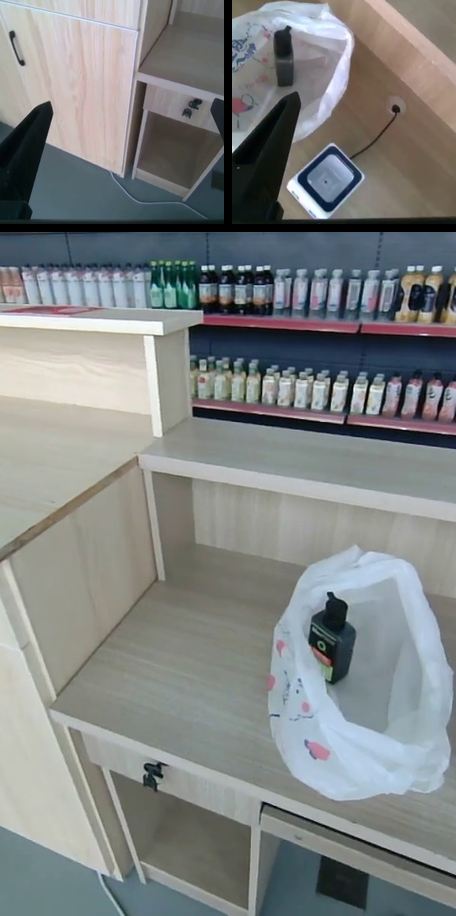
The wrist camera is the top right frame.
how wide the black bottle at pixel (283, 57) is?
36 millimeters
How long is the black bottle at pixel (283, 57) physically?
122 millimeters
